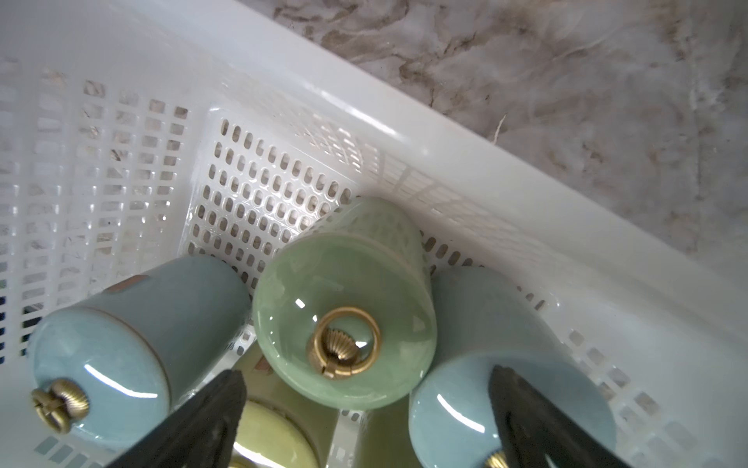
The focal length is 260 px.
the green canister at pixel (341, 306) is the destination; in depth from the camera, the basket at pixel (190, 132) goes closer
With the lid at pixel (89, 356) as the reference, the green canister lies to the right in the picture.
In image terms, the vertical direction the basket at pixel (190, 132) must move to reach the green canister is down.
Vertical direction of the lid from the basket at pixel (190, 132) in the frame: down
For the basket at pixel (190, 132) to get to the green canister, it must be dragged across the image to the right.
